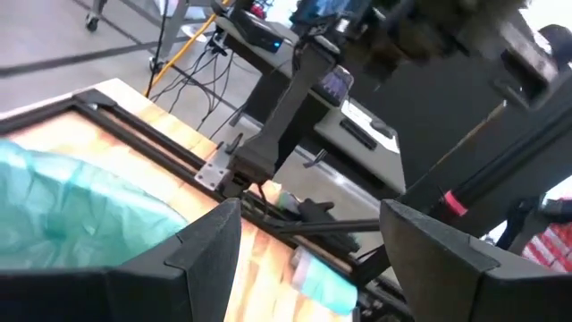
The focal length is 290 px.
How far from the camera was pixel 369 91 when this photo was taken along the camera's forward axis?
229.4 cm

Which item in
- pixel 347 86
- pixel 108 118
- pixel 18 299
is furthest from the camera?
pixel 347 86

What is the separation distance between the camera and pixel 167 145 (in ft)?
2.159

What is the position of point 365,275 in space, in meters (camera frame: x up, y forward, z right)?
(-0.261, 0.673, 0.182)

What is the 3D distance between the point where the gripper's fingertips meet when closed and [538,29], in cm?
21.1

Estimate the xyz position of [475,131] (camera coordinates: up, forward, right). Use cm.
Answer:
(25.8, 225.3, 146.6)

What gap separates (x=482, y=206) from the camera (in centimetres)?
52.8

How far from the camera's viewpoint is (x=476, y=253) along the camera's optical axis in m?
0.066

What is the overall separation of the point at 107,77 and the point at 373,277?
6.814ft

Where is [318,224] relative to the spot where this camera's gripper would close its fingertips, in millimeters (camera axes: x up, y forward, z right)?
(-116, 533, 57)

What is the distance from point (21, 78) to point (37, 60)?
0.723ft

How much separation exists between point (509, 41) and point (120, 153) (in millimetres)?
630

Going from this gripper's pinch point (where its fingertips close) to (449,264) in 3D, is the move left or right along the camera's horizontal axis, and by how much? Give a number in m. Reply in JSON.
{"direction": "right", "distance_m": 0.028}

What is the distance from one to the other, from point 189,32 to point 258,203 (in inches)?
83.51

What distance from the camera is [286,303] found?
1.818 feet

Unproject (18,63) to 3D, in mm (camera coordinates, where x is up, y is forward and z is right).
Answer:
(554, 1591, -1496)

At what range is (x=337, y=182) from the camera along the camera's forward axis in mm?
2713

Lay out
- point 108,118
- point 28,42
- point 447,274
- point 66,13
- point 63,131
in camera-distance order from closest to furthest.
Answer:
point 447,274 → point 63,131 → point 108,118 → point 28,42 → point 66,13

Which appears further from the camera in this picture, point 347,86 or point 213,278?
point 347,86

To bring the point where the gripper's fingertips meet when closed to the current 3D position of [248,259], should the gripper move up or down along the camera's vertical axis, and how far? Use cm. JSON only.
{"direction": "down", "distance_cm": 17.3}

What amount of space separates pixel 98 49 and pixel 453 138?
278.8 cm

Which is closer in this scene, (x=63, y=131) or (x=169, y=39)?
(x=63, y=131)

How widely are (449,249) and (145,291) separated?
6.5cm

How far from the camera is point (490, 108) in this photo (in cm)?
215.6

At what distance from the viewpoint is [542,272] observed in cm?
5.8

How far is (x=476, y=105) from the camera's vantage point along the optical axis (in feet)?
7.101
